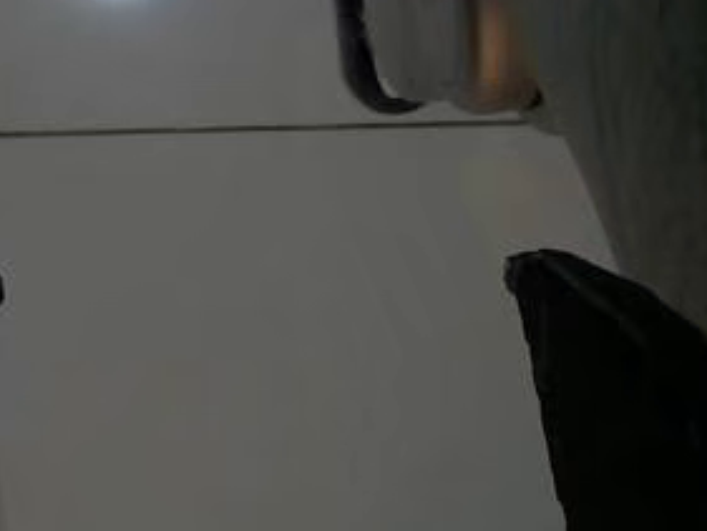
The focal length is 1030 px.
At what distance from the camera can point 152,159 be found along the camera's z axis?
1.993 ft

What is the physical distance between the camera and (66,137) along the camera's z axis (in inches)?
23.46

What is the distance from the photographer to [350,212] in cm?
63.5

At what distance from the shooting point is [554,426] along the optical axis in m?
0.106

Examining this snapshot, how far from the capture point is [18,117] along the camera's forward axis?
58.6 centimetres

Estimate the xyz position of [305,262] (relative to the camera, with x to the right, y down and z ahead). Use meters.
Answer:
(-0.030, -0.002, 0.647)

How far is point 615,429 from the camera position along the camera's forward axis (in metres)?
0.092

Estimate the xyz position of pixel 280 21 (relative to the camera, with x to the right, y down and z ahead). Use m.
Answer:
(-0.041, -0.138, 0.576)

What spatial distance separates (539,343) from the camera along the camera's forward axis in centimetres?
10.8

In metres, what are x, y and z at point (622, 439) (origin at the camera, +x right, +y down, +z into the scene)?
(0.022, 0.014, 0.091)

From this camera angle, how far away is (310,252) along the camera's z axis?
0.645 metres

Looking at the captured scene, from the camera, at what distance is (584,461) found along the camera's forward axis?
10.0cm
